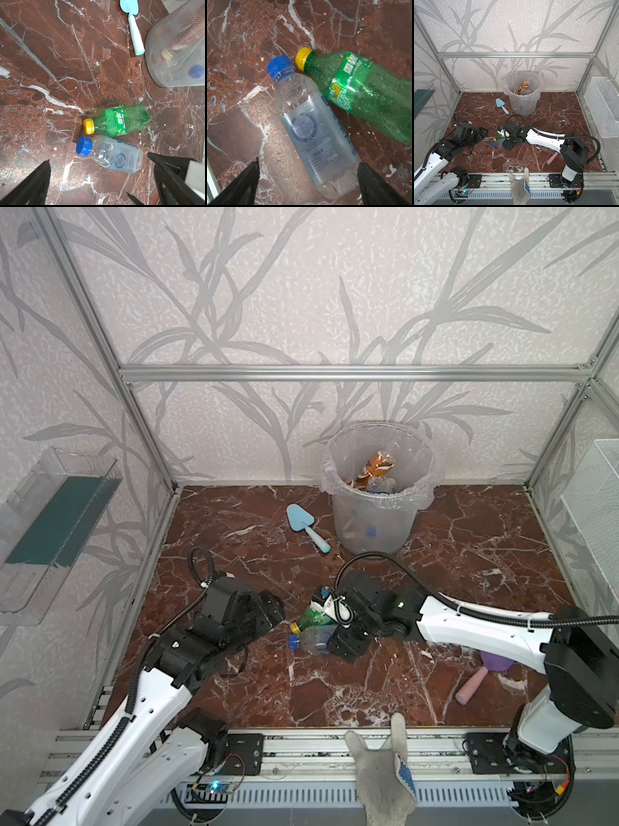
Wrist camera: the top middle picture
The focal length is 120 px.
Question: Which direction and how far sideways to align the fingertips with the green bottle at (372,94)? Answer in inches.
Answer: I need to move sideways to line up with the green bottle at (372,94), and the move is 2.6 in to the right.

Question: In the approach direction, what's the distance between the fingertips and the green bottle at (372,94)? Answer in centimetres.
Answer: Only counting the approach direction, the green bottle at (372,94) is forward of the fingertip plane by 4.5 cm.

